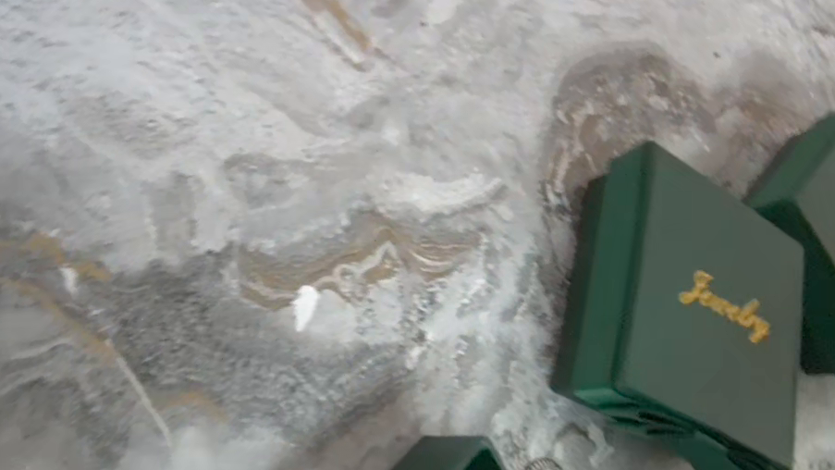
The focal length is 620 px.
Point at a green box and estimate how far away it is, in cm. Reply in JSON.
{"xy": [682, 327], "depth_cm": 19.9}
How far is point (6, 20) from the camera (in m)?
0.157
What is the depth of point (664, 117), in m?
0.268
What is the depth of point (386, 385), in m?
0.187
